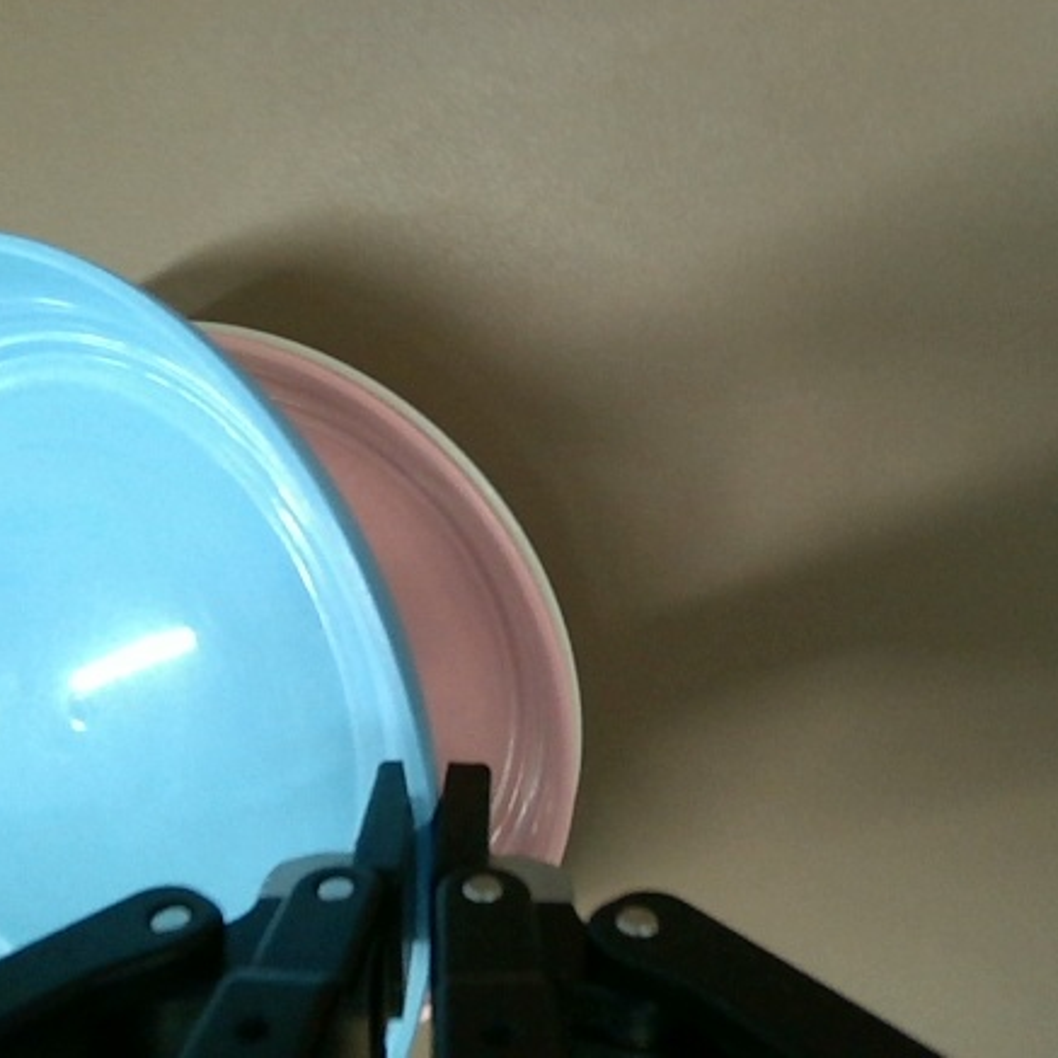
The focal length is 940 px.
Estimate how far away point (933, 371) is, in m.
0.207
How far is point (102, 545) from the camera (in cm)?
16.6
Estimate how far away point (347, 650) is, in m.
0.169
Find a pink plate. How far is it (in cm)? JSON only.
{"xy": [458, 562], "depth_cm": 23.0}
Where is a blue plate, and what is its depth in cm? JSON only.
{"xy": [61, 645], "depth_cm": 17.0}
